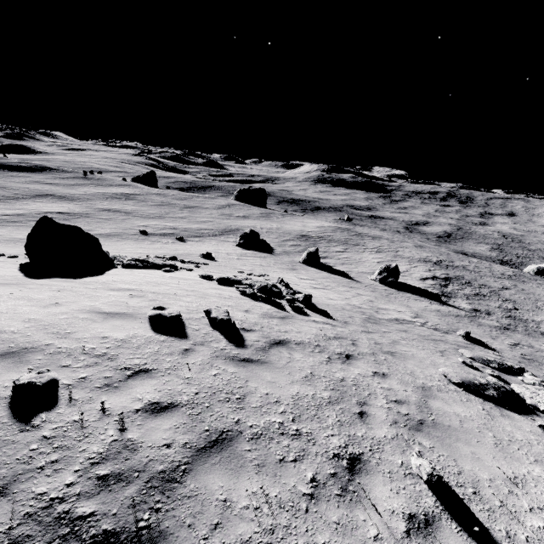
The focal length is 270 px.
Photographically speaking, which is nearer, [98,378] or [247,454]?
[247,454]

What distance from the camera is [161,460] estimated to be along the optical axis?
3625mm

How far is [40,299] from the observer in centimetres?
755

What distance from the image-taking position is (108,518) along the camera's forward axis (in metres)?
2.87

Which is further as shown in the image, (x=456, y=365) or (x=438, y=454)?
(x=456, y=365)

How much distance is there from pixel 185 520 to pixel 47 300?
7.26 metres

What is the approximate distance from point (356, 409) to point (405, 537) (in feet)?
7.88

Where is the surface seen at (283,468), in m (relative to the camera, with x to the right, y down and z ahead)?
(0.17, 2.88, 3.98)

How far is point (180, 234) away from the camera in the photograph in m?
44.0

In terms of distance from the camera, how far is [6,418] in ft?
12.0

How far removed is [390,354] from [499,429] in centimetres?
358

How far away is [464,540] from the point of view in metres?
3.60

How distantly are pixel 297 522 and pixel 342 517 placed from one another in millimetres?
658

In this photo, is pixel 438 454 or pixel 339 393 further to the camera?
pixel 339 393

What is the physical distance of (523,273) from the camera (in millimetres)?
45781

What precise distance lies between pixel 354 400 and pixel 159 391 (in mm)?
4132

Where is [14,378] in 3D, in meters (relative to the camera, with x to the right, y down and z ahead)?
(-4.13, 1.71, 4.36)

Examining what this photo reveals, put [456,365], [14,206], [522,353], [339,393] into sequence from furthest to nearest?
[14,206] → [522,353] → [456,365] → [339,393]

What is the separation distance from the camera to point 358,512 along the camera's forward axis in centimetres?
364

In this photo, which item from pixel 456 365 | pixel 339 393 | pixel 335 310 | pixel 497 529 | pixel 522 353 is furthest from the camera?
pixel 522 353

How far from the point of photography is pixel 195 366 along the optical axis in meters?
5.89

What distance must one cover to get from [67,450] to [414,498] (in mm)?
4853

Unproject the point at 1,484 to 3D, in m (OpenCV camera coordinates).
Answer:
(-2.90, 2.28, 2.92)
